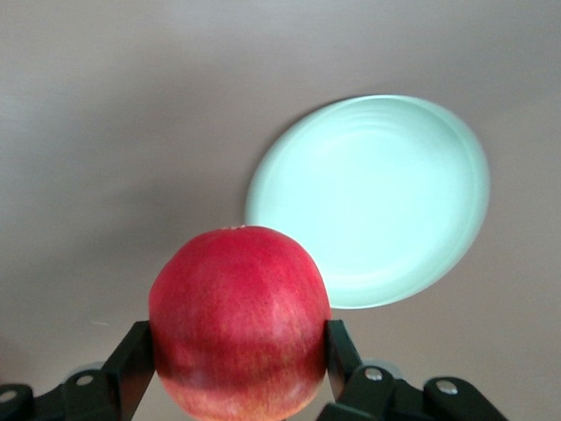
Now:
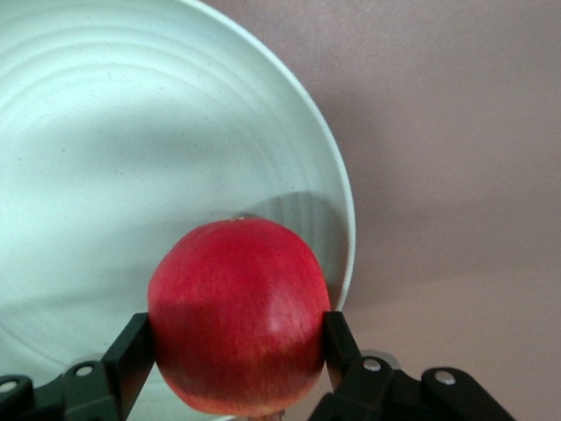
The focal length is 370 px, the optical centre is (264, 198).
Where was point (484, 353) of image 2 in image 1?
[540, 232]
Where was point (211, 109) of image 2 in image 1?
[412, 137]
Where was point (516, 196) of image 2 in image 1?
[553, 152]
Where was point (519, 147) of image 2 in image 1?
[554, 129]
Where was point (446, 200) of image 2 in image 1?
[519, 160]
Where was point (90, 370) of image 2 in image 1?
on the gripper
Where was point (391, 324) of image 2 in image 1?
[493, 225]
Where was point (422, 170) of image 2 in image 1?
[508, 148]
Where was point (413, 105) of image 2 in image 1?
[504, 118]
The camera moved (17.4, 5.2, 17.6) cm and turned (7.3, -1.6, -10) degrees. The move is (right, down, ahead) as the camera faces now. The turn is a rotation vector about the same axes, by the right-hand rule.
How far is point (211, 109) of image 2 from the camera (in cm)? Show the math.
Same point in image 1: (412, 137)
Lens distortion: small
Corrected for the turn = (412, 137) rotated by (-7.3, 1.6, 10) degrees = (427, 211)
Disparity in x = 427 - 211 = 216 px
Pixels from centre = 427 - 264 = 163 px
Depth = (focal length * move right - pixels from centre * move ahead) / disparity = (370 * 17.4 - 163 * 17.6) / 216 = (6438 - 2868.8) / 216 = 3569.2 / 216 = 16.5 cm
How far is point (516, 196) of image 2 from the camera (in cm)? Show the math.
Same point in image 1: (553, 152)
Lens distortion: small
Corrected for the turn = (553, 152) rotated by (-7.3, 1.6, 10) degrees = (570, 252)
Disparity in y = 252 - 196 = 56 px
Pixels from centre = 252 - 198 = 54 px
Depth = (focal length * move down - pixels from centre * move ahead) / disparity = (370 * 5.2 - 54 * 17.6) / 56 = (1924 - 950.4) / 56 = 973.6 / 56 = 17.4 cm
